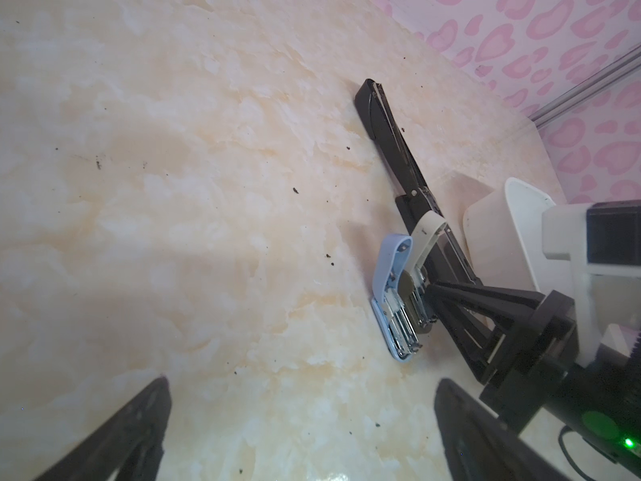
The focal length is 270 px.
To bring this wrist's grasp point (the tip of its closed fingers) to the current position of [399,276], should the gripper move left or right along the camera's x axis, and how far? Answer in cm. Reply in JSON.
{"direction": "right", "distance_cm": 7.7}

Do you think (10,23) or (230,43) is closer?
(10,23)

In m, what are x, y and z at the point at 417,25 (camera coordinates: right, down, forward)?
(0.192, -0.402, 0.553)

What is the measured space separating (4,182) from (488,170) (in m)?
0.602

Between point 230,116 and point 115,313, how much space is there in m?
0.172

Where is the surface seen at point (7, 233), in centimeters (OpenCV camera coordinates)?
(-16.8, -0.4, 13.1)

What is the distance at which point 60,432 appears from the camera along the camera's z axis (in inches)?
4.72

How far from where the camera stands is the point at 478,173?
474 millimetres

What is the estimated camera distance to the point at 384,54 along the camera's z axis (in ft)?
1.433

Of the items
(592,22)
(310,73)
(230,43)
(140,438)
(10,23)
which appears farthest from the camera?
(592,22)

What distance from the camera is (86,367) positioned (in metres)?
0.132

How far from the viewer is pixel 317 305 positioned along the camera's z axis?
0.221 m

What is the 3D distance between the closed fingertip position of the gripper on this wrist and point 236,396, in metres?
0.096

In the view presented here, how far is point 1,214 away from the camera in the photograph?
0.431 ft

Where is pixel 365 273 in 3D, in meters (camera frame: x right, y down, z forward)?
(0.042, 0.030, 0.262)

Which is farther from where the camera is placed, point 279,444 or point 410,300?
point 410,300

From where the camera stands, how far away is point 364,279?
258 millimetres

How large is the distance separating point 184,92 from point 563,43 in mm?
801

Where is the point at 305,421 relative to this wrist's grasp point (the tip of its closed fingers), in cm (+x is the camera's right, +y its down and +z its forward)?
(-0.3, 6.7, 9.2)

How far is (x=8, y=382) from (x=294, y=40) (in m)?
0.374

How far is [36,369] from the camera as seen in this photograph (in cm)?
12.2

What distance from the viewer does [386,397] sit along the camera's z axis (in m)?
0.229

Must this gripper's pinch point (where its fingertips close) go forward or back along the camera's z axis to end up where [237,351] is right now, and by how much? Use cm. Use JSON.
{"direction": "forward", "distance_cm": 8.2}

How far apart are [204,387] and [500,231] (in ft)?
1.123

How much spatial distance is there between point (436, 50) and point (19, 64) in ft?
2.106

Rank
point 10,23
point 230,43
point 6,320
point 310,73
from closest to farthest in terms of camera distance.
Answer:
point 6,320
point 10,23
point 230,43
point 310,73
